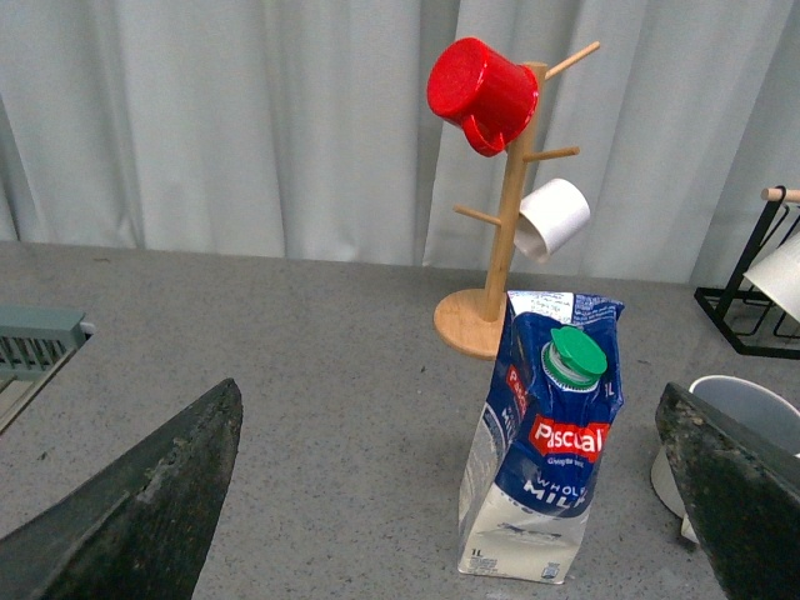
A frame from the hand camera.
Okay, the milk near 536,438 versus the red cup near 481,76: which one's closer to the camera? the milk
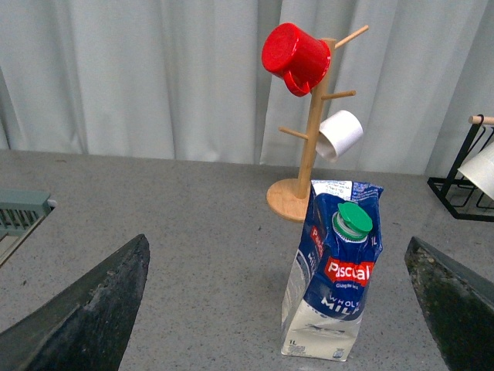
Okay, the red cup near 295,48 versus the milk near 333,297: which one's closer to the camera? the milk
